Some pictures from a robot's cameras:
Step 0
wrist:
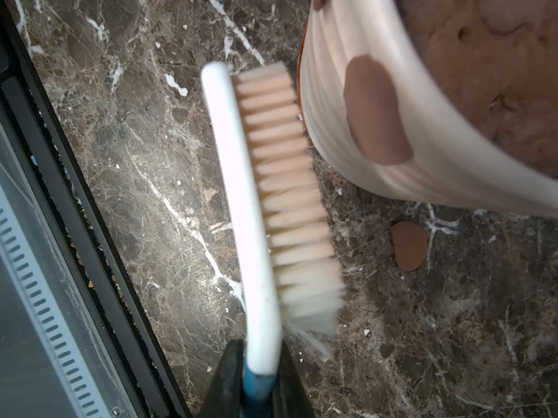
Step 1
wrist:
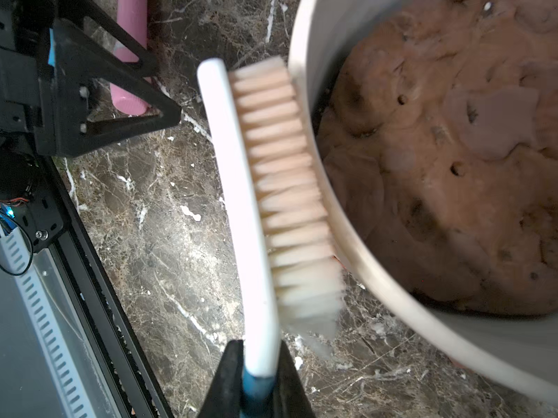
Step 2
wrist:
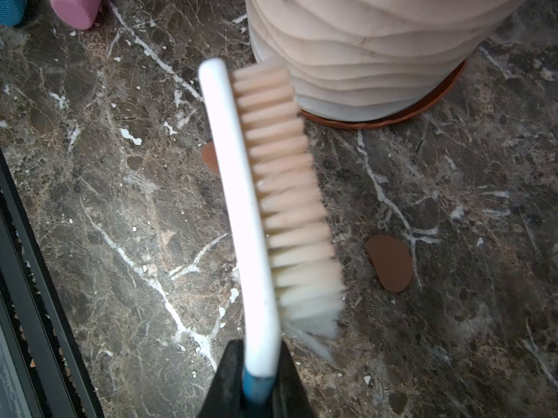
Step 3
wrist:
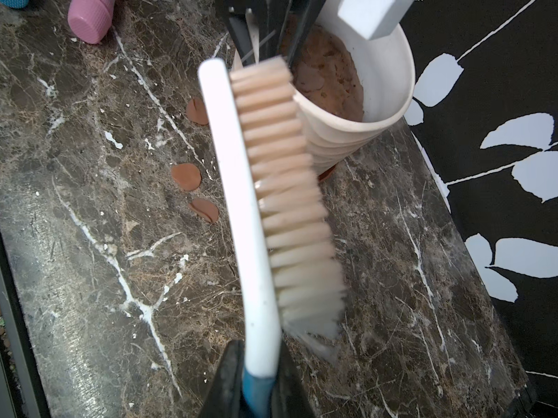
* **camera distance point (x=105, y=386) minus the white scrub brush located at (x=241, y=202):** 16.9 cm.
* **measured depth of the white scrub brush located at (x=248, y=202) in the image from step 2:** 6.5 cm.
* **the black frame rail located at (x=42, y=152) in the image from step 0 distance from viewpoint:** 24.0 cm.
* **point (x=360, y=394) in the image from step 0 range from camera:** 27.5 cm.
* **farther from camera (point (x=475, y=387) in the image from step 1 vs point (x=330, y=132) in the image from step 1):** Point (x=475, y=387) in the image from step 1.
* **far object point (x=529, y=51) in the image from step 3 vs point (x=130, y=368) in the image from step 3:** Point (x=529, y=51) in the image from step 3.
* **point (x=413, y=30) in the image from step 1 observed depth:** 15.0 cm.
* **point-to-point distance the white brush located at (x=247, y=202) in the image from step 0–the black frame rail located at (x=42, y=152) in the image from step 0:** 32.1 cm.
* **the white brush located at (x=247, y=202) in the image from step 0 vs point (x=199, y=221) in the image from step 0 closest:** The white brush located at (x=247, y=202) in the image from step 0.
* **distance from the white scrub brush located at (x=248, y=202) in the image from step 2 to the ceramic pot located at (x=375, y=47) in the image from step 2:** 13.5 cm.
